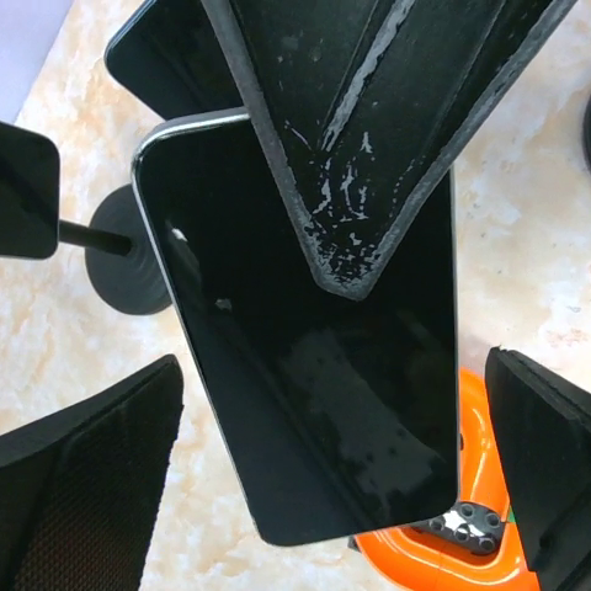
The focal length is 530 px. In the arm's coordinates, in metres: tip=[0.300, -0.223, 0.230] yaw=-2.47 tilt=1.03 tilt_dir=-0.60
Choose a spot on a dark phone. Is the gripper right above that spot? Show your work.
Dark phone: pixel (164, 58)
Spot straight below the gripper: (341, 364)
Offset right in the picture: about -0.119 m
Offset up in the picture: about 0.143 m
Picture right, in the arm's axes = (cos(yaw), sin(yaw)) = (cos(-2.47), sin(-2.47)) = (-0.783, -0.622)
Picture up, in the arm's axes = (-sin(yaw), cos(yaw)) = (0.622, -0.783)
Move = offset right * picture right + offset up * picture up = -0.119 * (-0.783, -0.622) + 0.143 * (0.622, -0.783) = (0.182, -0.038) m
Goal = tip + move = (0.300, -0.223) + (0.182, -0.038) = (0.482, -0.261) m
Length of the move = sqrt(0.182^2 + (-0.038)^2) = 0.186 m
Lined up (within 0.02 m)? 0.186 >= 0.02, so no
